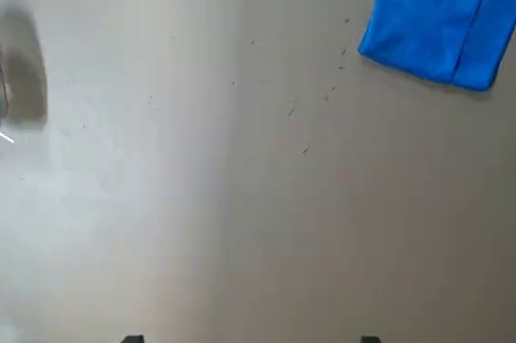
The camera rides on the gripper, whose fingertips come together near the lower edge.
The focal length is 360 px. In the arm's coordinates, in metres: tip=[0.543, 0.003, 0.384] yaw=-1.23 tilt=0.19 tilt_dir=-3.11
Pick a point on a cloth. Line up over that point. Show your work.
Cloth: pixel (439, 33)
Spot straight below the gripper: (284, 173)
Error right in the picture ≈ 0.190 m
Error up in the picture ≈ 0.176 m
Picture right, in the arm's axes = (cos(yaw), sin(yaw)) = (cos(-1.23), sin(-1.23)) = (0.334, -0.942)
Picture up, in the arm's axes = (-sin(yaw), cos(yaw)) = (0.942, 0.334)
Move = error right · picture right + error up · picture up = 0.190 · (0.334, -0.942) + 0.176 · (0.942, 0.334) = (0.229, -0.120) m
Goal = tip + move = (0.543, 0.003) + (0.229, -0.120) = (0.772, -0.117) m
Distance to move = √(0.229² + (-0.120)²) = 0.259 m
Lined up already (within 0.02 m)? 0.259 ≥ 0.02, so no
